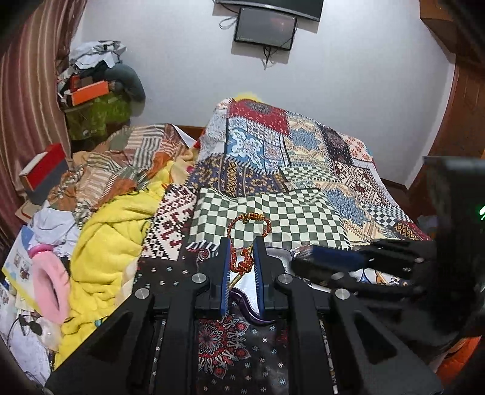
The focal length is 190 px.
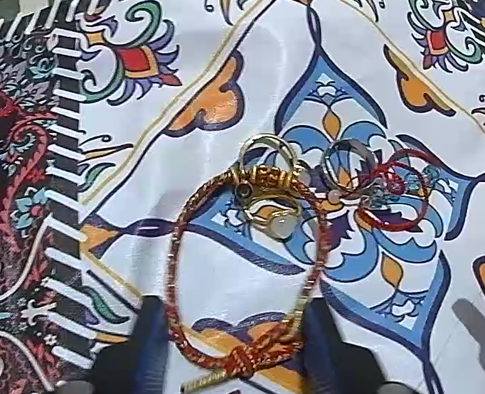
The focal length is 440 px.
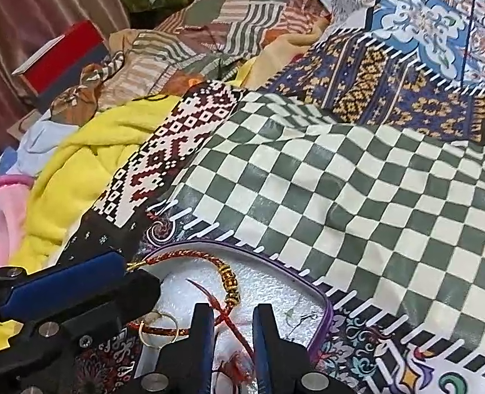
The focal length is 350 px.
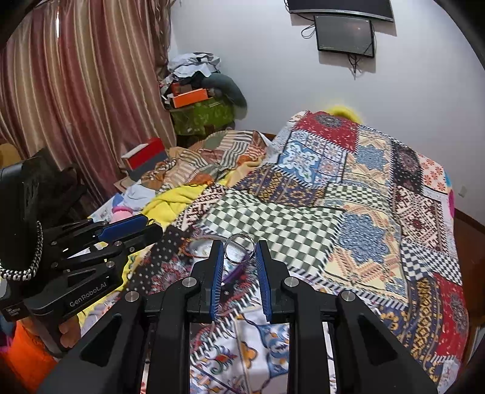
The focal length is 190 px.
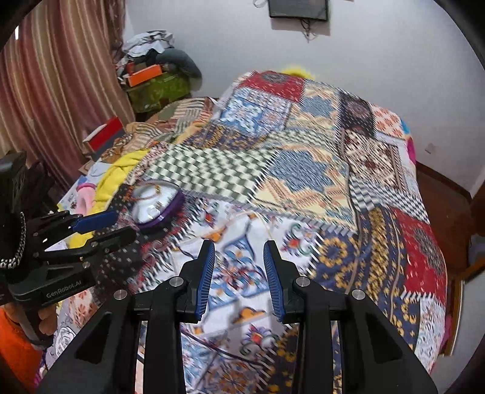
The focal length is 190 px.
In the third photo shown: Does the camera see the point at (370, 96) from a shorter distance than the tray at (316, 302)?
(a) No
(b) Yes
(a) No
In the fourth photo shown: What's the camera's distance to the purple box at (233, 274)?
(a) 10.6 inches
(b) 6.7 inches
(a) 10.6 inches
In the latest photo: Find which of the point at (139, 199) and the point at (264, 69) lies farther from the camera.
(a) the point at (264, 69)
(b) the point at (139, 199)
(a) the point at (264, 69)
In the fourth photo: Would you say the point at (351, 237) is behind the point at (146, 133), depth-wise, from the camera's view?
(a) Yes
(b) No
(b) No
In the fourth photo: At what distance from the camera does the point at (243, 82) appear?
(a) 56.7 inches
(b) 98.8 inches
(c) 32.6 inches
(a) 56.7 inches
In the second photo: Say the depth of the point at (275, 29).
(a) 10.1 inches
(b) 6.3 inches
(b) 6.3 inches
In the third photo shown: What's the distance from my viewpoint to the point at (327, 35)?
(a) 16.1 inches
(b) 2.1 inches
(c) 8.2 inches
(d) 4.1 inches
(a) 16.1 inches
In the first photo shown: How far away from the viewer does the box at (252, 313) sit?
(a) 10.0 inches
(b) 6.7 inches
(b) 6.7 inches
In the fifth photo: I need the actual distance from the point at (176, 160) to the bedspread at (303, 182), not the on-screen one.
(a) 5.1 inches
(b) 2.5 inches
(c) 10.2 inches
(c) 10.2 inches
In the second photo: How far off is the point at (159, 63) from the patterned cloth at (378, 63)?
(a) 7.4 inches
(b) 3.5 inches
(b) 3.5 inches
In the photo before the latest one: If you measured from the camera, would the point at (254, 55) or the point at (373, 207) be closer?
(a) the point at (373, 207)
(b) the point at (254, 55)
(a) the point at (373, 207)
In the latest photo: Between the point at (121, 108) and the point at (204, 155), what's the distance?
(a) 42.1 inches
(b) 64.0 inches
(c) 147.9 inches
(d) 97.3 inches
(b) 64.0 inches
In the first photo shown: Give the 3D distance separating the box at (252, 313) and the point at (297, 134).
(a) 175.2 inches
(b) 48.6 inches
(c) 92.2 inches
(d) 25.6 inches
(d) 25.6 inches
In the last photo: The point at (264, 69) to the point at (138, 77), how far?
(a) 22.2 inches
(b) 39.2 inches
(b) 39.2 inches
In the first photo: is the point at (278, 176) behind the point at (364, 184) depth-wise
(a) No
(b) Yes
(a) No
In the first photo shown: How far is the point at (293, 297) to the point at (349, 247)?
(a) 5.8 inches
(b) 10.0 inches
(b) 10.0 inches
